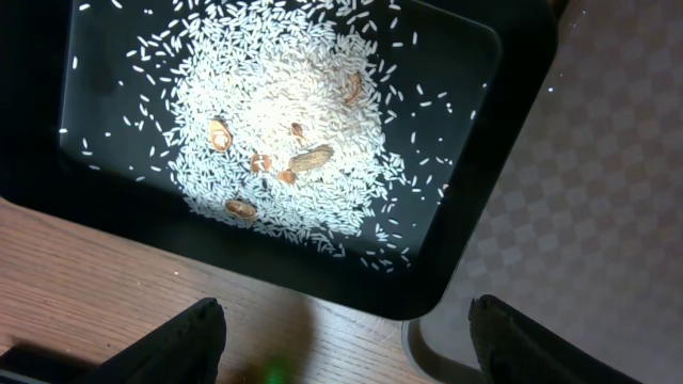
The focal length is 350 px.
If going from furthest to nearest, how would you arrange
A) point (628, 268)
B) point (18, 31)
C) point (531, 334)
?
point (628, 268) → point (18, 31) → point (531, 334)

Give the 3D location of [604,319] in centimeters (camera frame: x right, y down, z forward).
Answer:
(18.6, 9.1, 24.5)

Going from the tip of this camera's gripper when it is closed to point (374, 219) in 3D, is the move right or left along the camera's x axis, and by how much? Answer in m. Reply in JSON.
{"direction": "right", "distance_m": 0.021}

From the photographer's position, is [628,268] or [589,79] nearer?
[589,79]

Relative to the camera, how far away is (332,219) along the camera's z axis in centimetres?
23.0

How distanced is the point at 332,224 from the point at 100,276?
0.177 metres

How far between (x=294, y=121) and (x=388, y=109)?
5.8cm

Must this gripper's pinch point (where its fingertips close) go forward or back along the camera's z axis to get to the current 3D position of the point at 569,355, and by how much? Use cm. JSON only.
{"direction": "back", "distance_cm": 3.4}

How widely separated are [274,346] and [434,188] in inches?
6.63

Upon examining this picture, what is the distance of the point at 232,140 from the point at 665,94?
262mm

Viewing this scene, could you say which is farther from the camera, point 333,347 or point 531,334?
point 333,347

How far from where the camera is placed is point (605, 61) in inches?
7.86

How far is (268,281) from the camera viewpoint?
20.0cm

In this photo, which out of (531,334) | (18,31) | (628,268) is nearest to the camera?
(531,334)

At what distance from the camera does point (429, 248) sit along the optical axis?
0.751 feet

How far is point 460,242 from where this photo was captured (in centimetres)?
19.8

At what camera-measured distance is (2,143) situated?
0.641ft

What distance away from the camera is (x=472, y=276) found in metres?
0.239

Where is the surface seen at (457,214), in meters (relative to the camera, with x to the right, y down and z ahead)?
(0.069, 0.014, 0.210)

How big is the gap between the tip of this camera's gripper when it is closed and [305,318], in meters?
0.173

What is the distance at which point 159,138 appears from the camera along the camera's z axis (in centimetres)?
22.0

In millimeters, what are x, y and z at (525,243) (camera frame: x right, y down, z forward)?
(122, 34, 232)

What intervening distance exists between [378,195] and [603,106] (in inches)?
5.74

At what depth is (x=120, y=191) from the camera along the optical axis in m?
0.230

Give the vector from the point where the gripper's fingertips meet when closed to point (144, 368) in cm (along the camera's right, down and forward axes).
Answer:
(-3.5, -0.2, -3.3)

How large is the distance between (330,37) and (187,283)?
0.195 meters

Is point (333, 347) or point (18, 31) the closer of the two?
point (18, 31)
